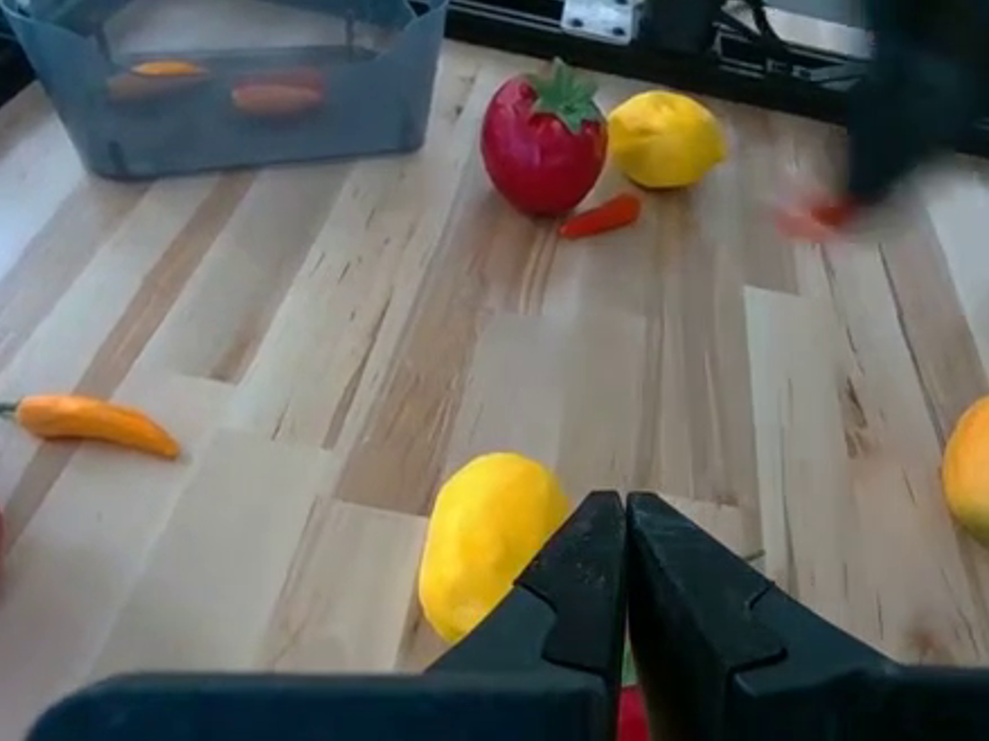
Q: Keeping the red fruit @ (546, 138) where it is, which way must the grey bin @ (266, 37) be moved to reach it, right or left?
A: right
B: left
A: A: right
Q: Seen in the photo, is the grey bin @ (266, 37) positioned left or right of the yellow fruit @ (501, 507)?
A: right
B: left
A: B: left
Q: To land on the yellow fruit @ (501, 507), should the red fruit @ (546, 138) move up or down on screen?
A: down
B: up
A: A: down
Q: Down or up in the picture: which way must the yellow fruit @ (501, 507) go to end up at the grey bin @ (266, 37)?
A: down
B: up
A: B: up
